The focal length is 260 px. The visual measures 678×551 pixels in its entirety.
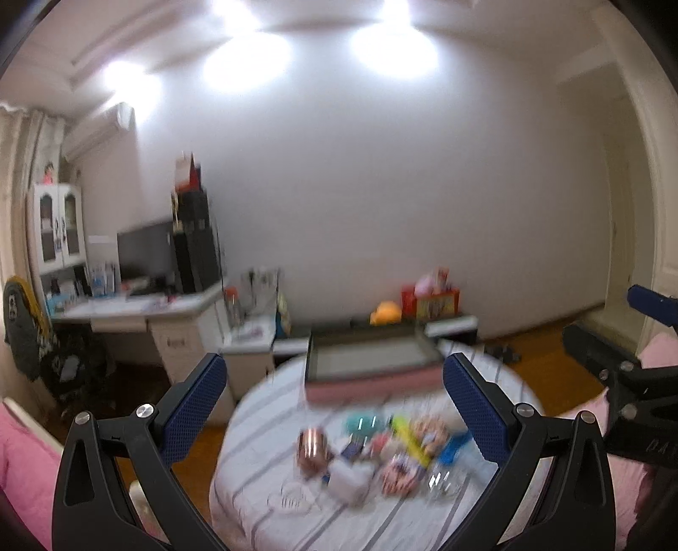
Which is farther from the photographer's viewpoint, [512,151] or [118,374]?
[118,374]

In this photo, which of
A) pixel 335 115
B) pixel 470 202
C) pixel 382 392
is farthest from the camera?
pixel 470 202

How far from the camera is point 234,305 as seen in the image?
1495mm

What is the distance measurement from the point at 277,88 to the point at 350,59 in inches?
21.56

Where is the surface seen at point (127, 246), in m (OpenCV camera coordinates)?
(-1.378, -0.217, 1.351)

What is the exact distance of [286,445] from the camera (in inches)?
13.45

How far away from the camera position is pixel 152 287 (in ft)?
4.78

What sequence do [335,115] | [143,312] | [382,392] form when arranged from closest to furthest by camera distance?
[382,392], [143,312], [335,115]

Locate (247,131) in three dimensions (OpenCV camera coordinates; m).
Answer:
(-0.537, -0.934, 1.411)

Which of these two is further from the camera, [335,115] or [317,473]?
[335,115]

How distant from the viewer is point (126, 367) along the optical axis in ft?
5.70

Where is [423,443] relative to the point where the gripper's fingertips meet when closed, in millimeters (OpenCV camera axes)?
(128, 197, 168)

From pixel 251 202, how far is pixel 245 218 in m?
0.10

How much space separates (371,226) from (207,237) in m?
0.98

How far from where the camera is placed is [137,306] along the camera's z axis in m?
1.17

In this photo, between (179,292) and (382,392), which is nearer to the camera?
(382,392)

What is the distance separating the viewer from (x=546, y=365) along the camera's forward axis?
4.213 ft

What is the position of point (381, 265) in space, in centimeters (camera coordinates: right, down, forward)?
(30.6, -8.5, 161.5)

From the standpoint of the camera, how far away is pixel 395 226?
5.157ft

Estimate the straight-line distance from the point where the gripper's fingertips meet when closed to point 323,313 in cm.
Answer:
154.2

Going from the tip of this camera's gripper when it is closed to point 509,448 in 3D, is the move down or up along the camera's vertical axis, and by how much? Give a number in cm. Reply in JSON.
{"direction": "down", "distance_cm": 1.8}

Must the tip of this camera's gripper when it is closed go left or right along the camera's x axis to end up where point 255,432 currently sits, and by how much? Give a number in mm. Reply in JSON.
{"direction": "left", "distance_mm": 128}

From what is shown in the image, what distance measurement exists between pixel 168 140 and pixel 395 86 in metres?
1.61

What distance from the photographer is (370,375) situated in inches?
17.58

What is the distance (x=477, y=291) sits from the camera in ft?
5.54

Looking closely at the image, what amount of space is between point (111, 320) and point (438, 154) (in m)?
2.24

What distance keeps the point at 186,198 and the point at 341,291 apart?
107.7 cm
